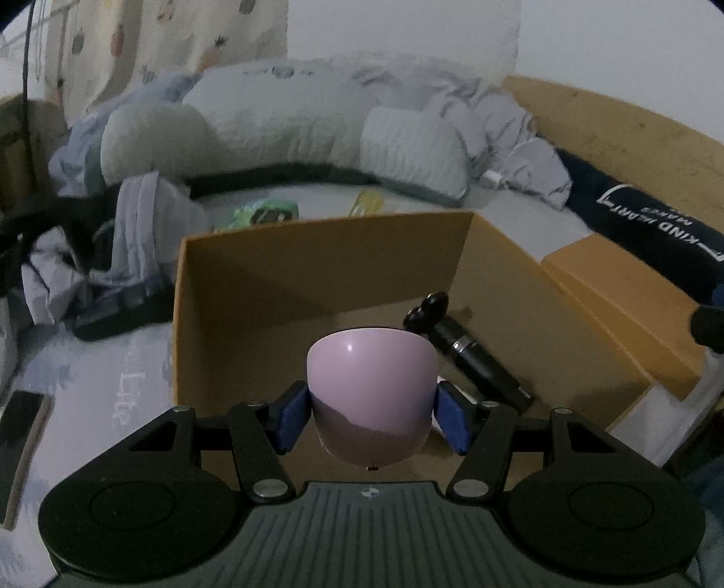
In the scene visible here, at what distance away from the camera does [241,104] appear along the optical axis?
0.521 meters

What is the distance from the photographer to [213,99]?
1.651 ft

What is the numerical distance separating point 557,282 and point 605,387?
0.098m

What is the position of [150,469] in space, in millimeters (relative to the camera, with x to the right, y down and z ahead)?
(-49, 35, 56)

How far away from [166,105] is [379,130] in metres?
0.416

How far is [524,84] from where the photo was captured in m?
1.149

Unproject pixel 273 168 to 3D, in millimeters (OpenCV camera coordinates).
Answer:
(-202, -286, 617)

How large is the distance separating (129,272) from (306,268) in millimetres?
218

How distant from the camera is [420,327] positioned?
0.330 m

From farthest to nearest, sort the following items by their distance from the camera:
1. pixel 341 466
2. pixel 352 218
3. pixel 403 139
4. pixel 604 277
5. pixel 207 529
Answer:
1. pixel 403 139
2. pixel 604 277
3. pixel 352 218
4. pixel 341 466
5. pixel 207 529

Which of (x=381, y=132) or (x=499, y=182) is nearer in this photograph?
(x=381, y=132)

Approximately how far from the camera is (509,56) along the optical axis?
117.8 centimetres

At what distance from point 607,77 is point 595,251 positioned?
95.2 centimetres

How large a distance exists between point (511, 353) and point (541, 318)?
0.059 metres

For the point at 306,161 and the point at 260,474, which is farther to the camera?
the point at 306,161

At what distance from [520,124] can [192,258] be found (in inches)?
43.97

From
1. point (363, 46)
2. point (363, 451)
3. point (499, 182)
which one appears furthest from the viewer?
point (363, 46)

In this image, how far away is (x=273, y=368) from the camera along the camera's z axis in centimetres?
29.4

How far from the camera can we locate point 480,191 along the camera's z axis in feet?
2.609

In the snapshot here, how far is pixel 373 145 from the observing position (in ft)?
2.049

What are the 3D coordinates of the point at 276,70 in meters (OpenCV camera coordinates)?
(-0.210, -0.512, 0.568)

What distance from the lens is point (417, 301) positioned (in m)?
0.390

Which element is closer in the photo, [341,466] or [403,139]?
[341,466]
